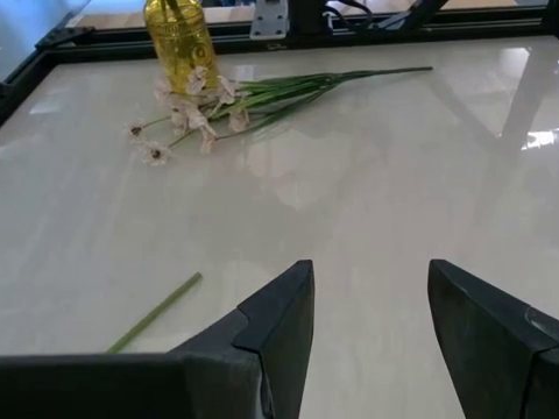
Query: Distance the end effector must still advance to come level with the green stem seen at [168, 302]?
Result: 0.135 m
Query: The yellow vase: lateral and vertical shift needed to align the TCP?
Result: left 0.174 m, then up 0.087 m
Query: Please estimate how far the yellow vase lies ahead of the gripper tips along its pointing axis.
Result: 0.360 m
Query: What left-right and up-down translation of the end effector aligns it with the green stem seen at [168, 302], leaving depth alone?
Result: left 0.132 m, then down 0.098 m
